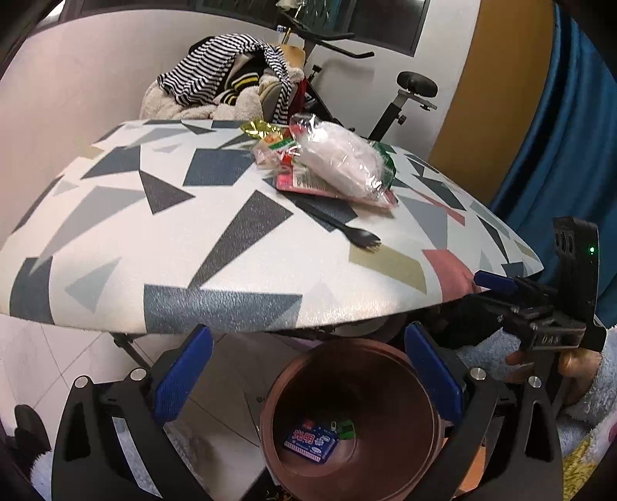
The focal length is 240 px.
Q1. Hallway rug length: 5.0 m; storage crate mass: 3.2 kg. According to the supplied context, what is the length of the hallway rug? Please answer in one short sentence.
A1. The length of the hallway rug is 5.0 m.

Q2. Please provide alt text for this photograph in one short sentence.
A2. A surface with a geometric pattern holds several items in a domestic room.

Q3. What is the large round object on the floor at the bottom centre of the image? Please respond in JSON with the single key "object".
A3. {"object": "brown basin"}

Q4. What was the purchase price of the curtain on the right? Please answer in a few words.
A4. Cannot tell from the photo.

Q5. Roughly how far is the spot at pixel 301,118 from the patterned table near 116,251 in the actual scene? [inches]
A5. About 10.0 inches.

